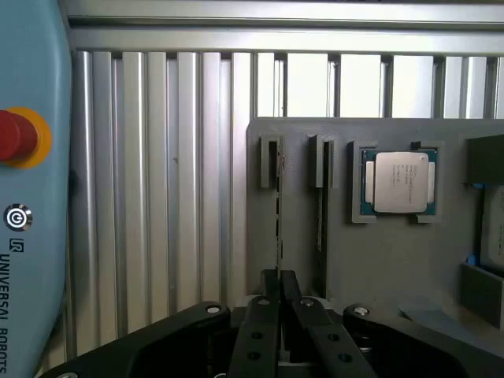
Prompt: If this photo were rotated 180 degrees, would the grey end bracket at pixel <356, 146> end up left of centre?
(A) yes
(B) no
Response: A

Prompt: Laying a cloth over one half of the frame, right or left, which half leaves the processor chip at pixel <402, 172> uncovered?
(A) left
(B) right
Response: A

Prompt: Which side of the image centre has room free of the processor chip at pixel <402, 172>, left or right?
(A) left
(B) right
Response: A

